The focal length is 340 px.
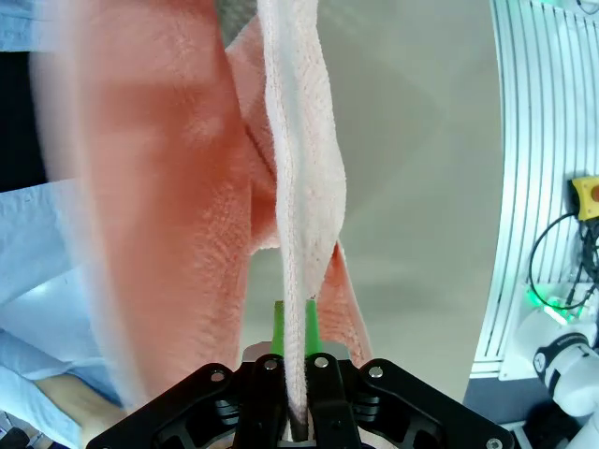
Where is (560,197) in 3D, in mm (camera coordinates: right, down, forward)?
(526, -64, 536)

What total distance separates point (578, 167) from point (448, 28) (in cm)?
41.4

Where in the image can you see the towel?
[299,215]

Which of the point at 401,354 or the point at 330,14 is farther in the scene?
the point at 401,354

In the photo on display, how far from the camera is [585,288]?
21.30 inches

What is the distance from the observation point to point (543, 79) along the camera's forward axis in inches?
19.32

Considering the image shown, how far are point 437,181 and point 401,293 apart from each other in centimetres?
17.1

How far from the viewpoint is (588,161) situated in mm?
507

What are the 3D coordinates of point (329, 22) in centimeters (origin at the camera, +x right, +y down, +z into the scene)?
(4.4, -29.0, 41.4)

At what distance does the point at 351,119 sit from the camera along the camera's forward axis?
44.1 cm

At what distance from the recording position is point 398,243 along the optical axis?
468 mm

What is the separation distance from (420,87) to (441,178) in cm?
12.9

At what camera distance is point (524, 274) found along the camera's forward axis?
582mm

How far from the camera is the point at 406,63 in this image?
0.41 m

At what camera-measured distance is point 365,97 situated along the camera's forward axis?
0.43 meters

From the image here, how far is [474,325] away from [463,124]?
1.007 ft

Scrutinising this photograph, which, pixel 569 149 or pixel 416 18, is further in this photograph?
pixel 569 149

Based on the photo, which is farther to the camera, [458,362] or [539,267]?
[539,267]
